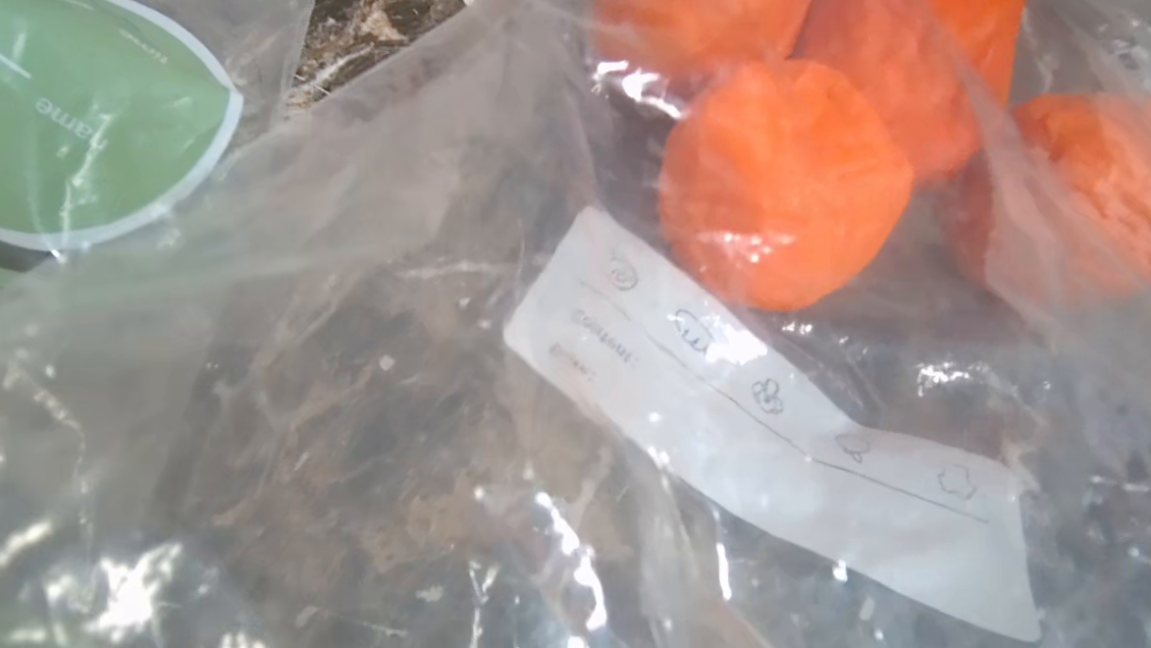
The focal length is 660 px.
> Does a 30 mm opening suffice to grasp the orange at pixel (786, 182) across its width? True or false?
false
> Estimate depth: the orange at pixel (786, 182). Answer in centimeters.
18.2
